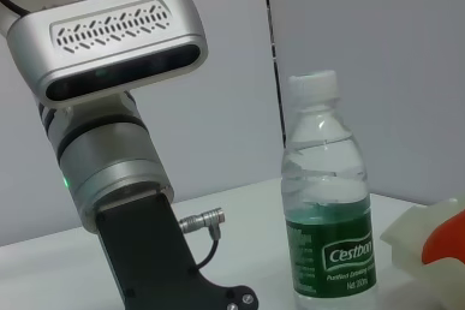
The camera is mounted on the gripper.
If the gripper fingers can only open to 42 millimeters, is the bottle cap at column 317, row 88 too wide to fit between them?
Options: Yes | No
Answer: No
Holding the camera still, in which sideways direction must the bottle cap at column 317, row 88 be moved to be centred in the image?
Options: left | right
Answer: left
